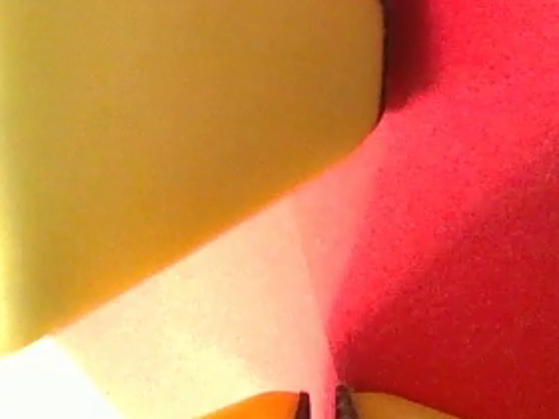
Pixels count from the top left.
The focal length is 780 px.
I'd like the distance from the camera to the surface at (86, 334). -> 13.4cm
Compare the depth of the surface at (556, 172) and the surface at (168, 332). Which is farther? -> the surface at (168, 332)
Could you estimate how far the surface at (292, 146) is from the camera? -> 6.4cm
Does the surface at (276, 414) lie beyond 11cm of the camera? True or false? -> false
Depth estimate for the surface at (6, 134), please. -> 4.9cm
